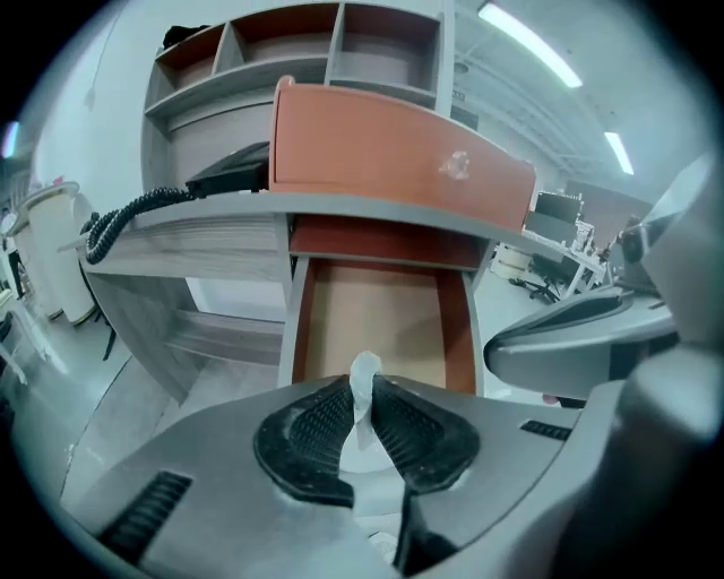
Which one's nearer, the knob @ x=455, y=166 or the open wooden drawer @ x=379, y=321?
the knob
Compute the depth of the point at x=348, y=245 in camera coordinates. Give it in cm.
16 cm
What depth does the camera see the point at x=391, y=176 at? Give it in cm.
11 cm
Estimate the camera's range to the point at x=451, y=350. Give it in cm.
19 cm
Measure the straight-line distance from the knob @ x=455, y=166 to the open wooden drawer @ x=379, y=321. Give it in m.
0.18 m
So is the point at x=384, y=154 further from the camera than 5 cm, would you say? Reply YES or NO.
YES
